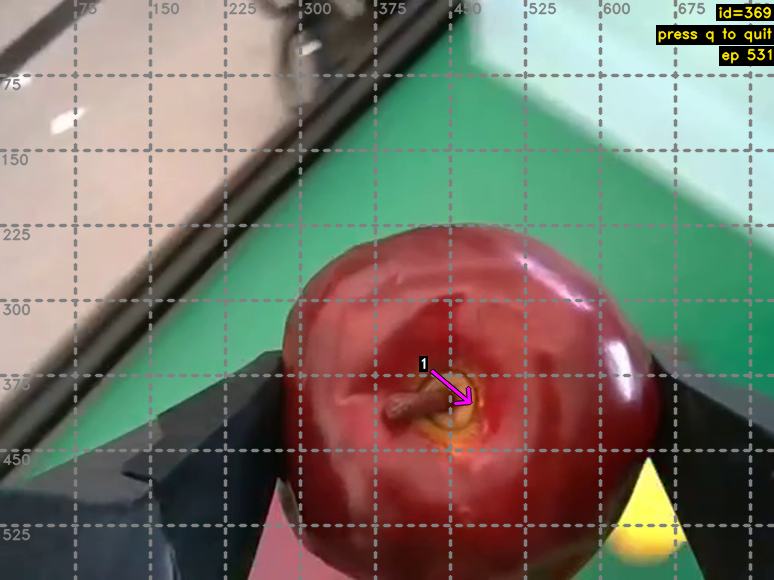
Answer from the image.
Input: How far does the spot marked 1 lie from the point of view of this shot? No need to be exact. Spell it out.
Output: eight centimetres
